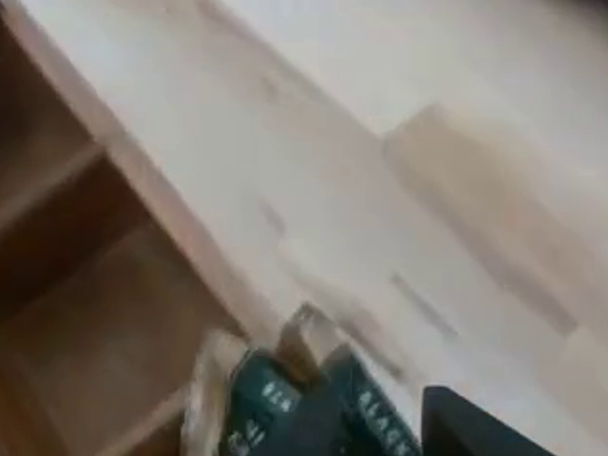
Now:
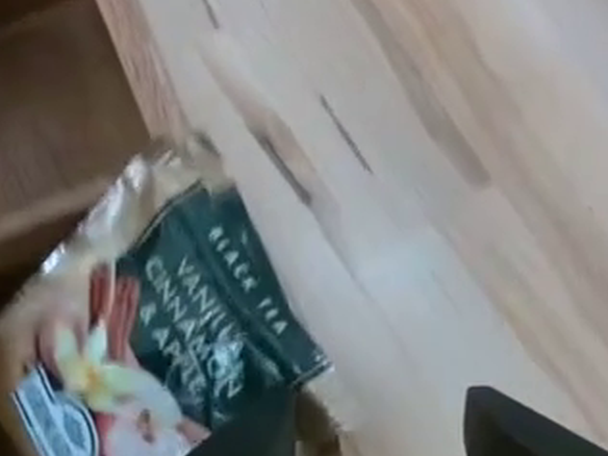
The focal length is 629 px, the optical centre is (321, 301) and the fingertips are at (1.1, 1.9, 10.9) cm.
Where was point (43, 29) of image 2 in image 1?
[117, 260]
